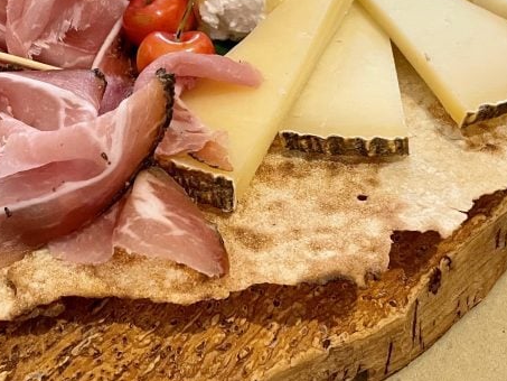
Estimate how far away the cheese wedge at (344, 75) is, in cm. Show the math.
Edge pixels: (355, 3), (355, 156)
Physical size ≈ 5.6 cm
Size in the image = 156 - 3 = 153 px
Focal length ≈ 910 px
Depth = focal length * physical size / size in the image = 910 * 5.6 / 153 = 33.3 cm
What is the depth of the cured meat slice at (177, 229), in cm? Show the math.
Edge pixels: (114, 227), (227, 261)
Physical size ≈ 3.8 cm
Size in the image = sqrt((227 - 114)^2 + (261 - 227)^2) = 118 px
Depth = focal length * physical size / size in the image = 910 * 3.8 / 118 = 29.3 cm
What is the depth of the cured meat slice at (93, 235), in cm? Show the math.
Edge pixels: (48, 251), (121, 206)
Physical size ≈ 2.8 cm
Size in the image = sqrt((121 - 48)^2 + (251 - 206)^2) = 86 px
Depth = focal length * physical size / size in the image = 910 * 2.8 / 86 = 29.6 cm
